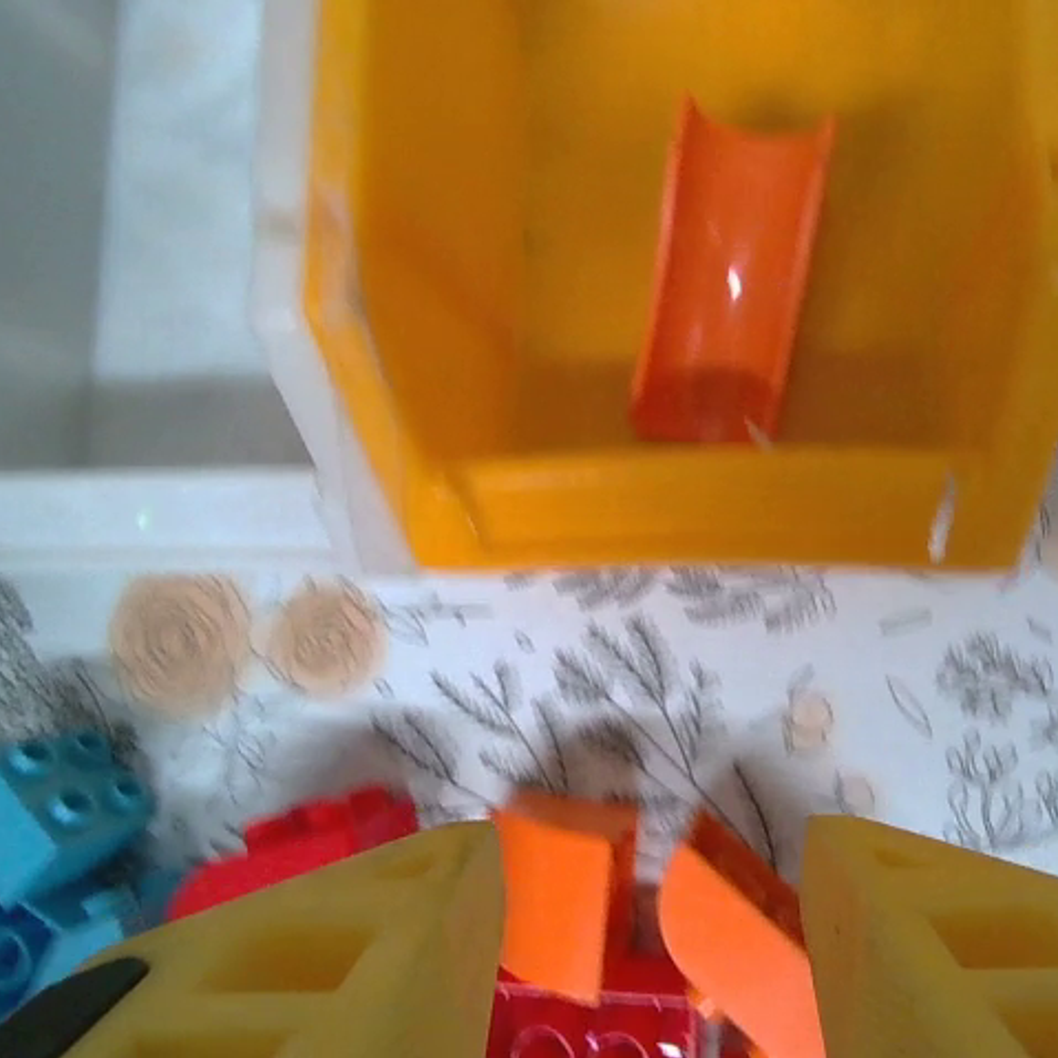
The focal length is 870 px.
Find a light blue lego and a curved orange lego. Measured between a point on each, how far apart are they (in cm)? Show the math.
Light blue lego: pixel (34, 811), depth ~ 19.1 cm
Curved orange lego: pixel (570, 849), depth ~ 17.0 cm
Gap in the image plane ~ 12.2 cm
Depth gap = 19.1 - 17.0 = 2.1 cm
Total distance = sqrt(gap in the image plane**2 + depth gap**2) = sqrt(12.2**2 + 2.1**2) = 12.4 cm
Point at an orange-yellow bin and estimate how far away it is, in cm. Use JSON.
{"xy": [491, 133], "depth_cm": 19.0}
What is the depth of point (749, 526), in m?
0.165
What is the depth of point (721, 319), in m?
0.186
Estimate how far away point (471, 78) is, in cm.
18.0
